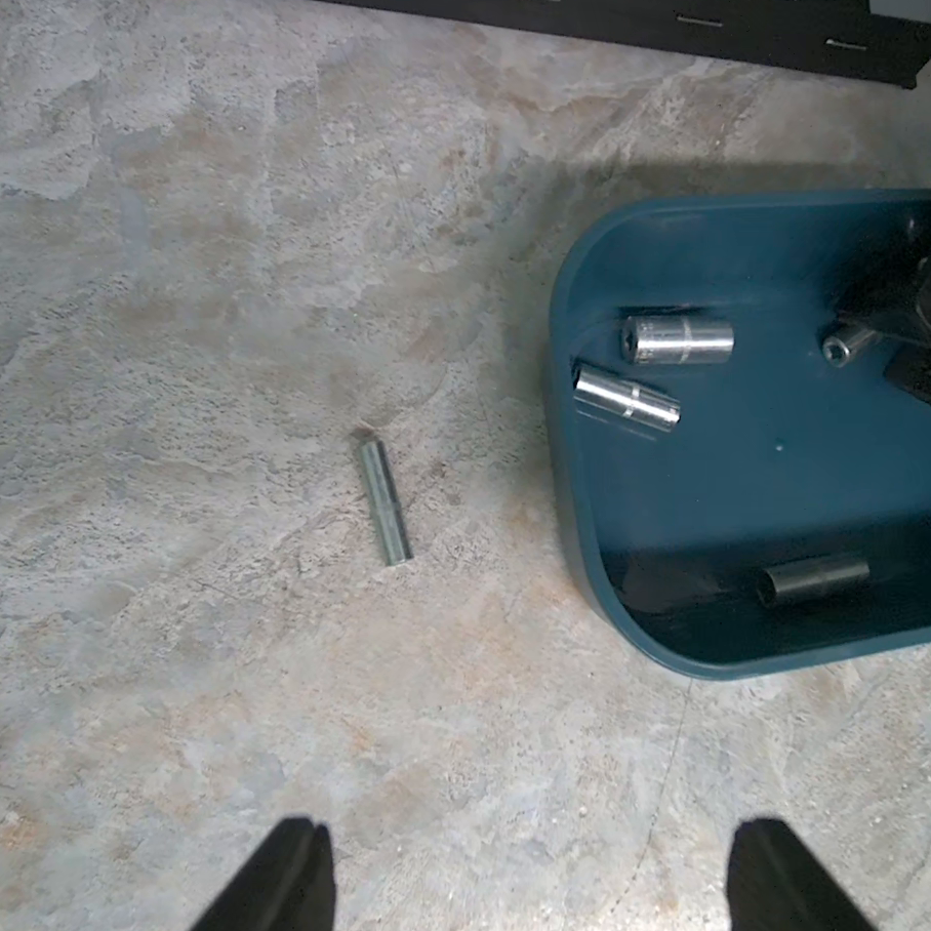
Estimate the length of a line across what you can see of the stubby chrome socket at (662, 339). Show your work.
Real size ≈ 5.0 cm
Edges: (622, 339), (733, 339)
Apparent size = 733 - 622 = 111 px
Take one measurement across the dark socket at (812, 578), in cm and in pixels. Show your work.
Real size ≈ 5.1 cm
Edges: (757, 589), (869, 568)
Apparent size = √((869 - 757)² + (589 - 568)²) = 114 px
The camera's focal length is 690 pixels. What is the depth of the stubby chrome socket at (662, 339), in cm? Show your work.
Depth = focal length · real size / apparent size = 690 · 5.0 / 111 = 31.1 cm
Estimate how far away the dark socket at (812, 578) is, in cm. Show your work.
Depth = focal length · real size / apparent size = 690 · 5.1 / 114 = 30.9 cm
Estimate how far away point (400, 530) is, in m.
0.271
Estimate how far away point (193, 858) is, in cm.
24.6
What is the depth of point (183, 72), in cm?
29.2
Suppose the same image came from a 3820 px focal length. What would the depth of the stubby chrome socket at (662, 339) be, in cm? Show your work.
Depth = focal length · real size / apparent size = 3820 · 5.0 / 111 = 172.1 cm
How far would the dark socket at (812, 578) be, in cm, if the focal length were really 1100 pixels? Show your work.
Depth = focal length · real size / apparent size = 1100 · 5.1 / 114 = 49.2 cm
